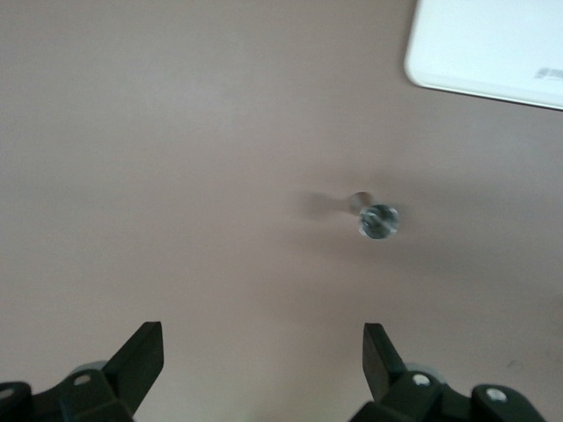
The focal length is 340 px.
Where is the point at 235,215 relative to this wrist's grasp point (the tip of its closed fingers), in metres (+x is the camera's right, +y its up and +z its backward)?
(-0.069, 0.060, -0.388)

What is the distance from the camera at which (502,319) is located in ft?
1.892

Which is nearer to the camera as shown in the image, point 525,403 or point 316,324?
point 525,403

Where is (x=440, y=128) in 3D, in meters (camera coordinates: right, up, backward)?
(0.234, 0.129, -0.508)

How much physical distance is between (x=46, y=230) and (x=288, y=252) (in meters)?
0.410

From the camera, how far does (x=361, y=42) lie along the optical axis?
0.485 metres

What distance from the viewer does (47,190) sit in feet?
1.819

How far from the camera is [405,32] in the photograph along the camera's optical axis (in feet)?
1.574

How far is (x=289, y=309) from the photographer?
58.7 centimetres

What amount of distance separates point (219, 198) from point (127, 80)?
8.81 inches

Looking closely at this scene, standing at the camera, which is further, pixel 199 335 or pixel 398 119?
pixel 199 335

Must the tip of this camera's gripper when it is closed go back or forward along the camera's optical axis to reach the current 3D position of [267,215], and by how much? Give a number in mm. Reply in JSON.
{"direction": "forward", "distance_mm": 386}

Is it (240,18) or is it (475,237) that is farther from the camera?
(475,237)

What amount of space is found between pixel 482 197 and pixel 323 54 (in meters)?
0.328

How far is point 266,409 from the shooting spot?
637mm

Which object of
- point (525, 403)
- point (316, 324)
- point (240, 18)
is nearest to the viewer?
point (525, 403)

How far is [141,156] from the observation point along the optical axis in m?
0.536

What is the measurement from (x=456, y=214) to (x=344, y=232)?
0.589ft

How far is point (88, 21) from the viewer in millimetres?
493

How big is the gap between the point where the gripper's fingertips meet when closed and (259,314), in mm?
443

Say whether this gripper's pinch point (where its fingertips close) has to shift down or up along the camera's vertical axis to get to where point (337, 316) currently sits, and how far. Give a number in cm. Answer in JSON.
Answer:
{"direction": "down", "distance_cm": 11.2}

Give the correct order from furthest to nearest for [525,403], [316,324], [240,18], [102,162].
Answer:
[316,324], [102,162], [240,18], [525,403]

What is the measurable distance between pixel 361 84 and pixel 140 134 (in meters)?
0.345

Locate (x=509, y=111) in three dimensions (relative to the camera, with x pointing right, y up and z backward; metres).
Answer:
(0.333, 0.153, -0.498)

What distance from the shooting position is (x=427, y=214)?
1.771 feet

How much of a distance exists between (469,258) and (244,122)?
0.423m

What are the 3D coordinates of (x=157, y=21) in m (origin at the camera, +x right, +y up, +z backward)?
(-0.183, 0.280, -0.489)
